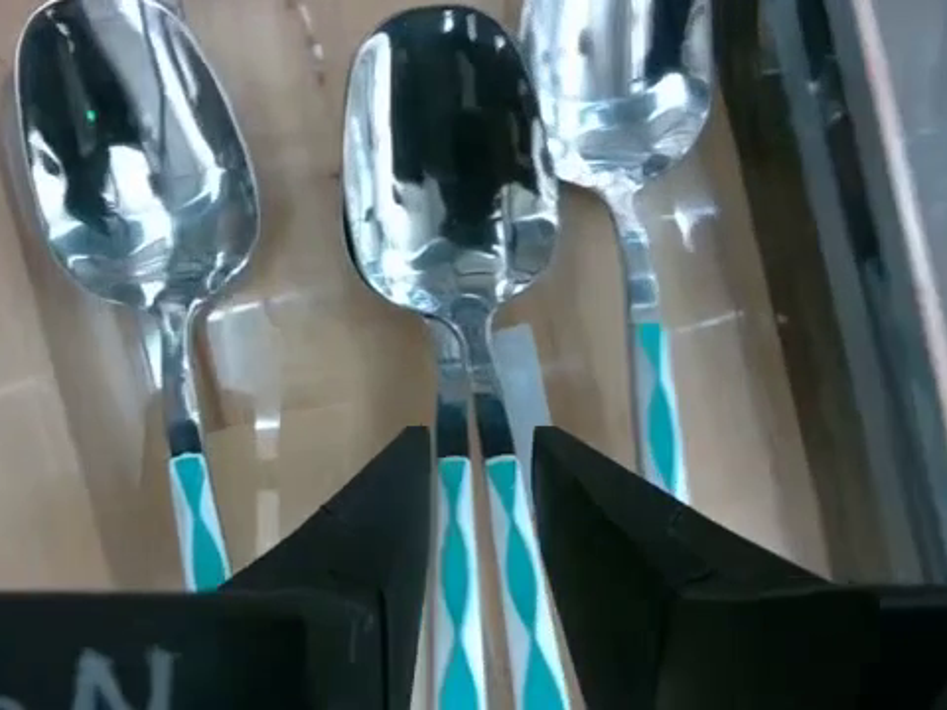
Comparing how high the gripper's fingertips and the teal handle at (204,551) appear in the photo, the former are higher.
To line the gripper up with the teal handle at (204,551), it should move 6 centimeters to the left and 3 centimeters down.
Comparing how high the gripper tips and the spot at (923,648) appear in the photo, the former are higher.
